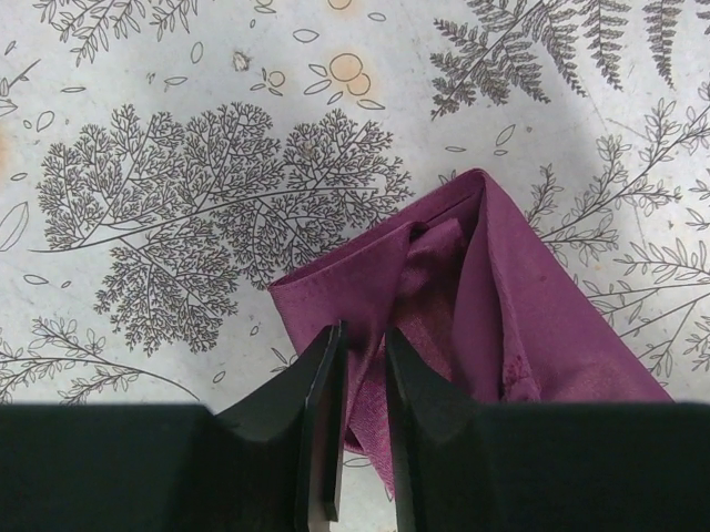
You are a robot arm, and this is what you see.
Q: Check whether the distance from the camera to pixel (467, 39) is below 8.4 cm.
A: no
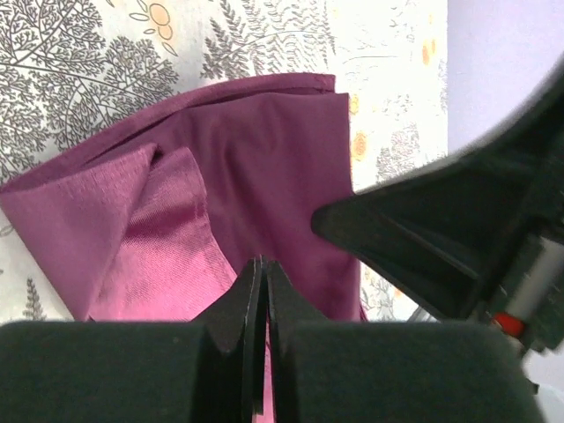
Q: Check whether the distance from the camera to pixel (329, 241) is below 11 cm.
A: no
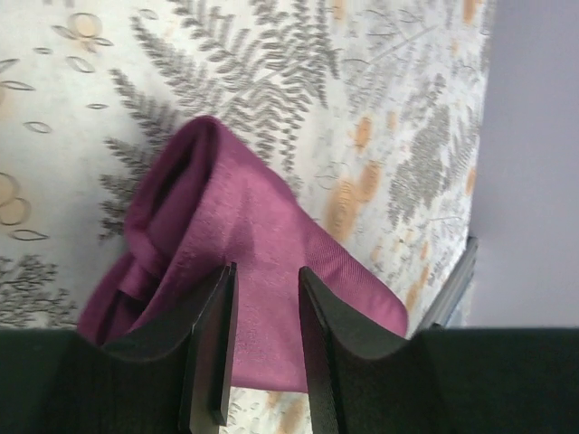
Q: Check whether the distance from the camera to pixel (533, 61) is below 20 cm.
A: no
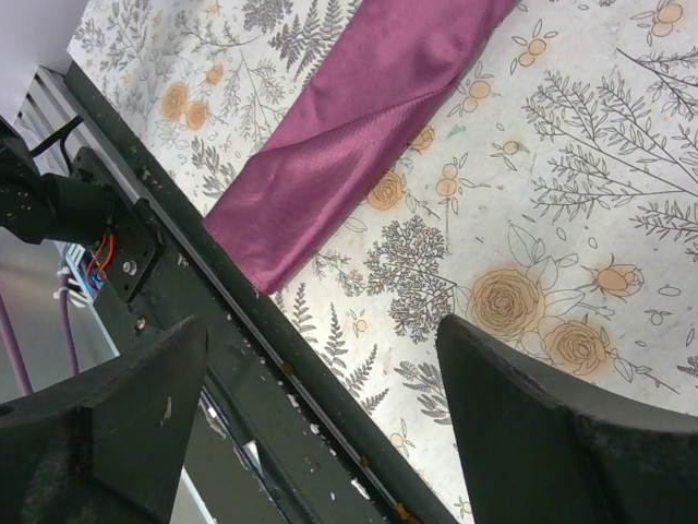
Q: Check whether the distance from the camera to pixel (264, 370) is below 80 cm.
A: yes
